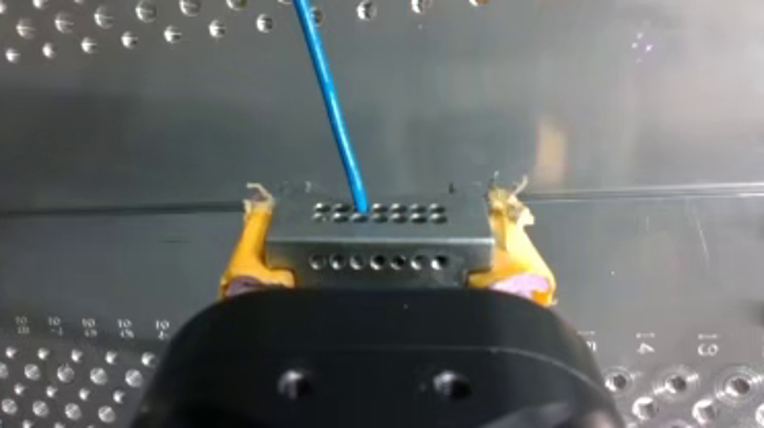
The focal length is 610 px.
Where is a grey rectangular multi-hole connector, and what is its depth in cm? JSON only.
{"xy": [419, 243], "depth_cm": 11.6}
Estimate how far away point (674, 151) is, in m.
0.20
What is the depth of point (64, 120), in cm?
26.7
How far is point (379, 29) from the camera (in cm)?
22.1
